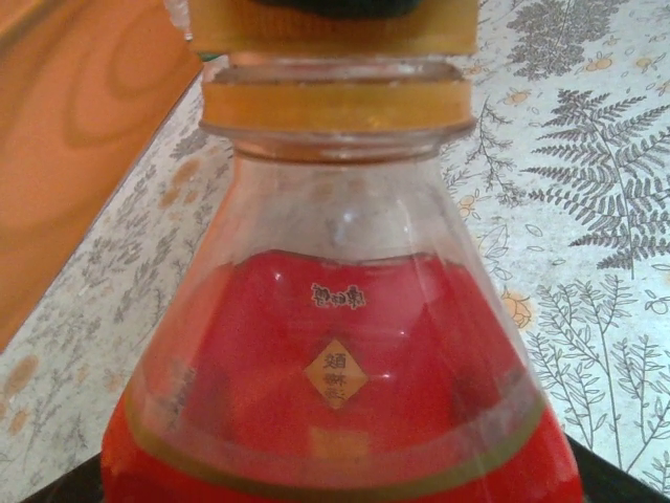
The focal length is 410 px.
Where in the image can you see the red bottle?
(340,419)

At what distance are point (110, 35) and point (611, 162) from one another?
63.9cm

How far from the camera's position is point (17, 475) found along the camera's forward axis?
309 millimetres

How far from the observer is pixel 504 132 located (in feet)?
0.98

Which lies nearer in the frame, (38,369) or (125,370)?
(125,370)

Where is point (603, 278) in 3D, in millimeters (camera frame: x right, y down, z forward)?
(138, 14, 209)

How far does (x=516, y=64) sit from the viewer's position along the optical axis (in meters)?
0.34

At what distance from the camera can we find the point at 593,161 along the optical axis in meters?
0.25

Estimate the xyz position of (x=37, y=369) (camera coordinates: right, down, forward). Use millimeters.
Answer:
(-279, 111, 378)

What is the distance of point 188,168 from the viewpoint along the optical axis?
48.2 centimetres

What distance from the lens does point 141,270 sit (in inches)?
15.67

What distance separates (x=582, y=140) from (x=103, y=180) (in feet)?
1.88

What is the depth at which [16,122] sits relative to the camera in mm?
477

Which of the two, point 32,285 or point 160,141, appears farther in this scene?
point 160,141

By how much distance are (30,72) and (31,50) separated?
0.088 feet

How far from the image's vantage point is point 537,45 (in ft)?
1.11

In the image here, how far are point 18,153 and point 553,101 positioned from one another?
1.852 ft

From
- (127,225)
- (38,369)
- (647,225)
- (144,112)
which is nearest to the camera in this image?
(647,225)
